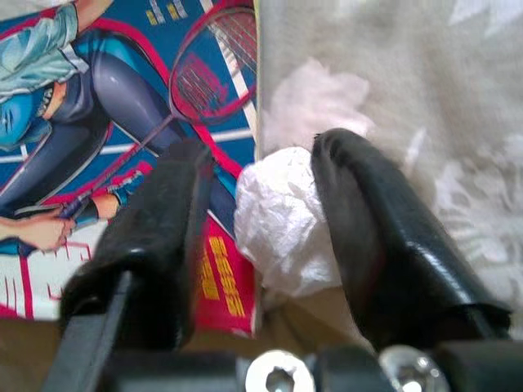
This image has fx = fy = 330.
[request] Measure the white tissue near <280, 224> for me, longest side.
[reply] 4.5 centimetres
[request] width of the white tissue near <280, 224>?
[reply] 2.8 centimetres
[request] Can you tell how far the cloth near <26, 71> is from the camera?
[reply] 15.3 centimetres
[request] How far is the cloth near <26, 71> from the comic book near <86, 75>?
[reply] 3.4 centimetres
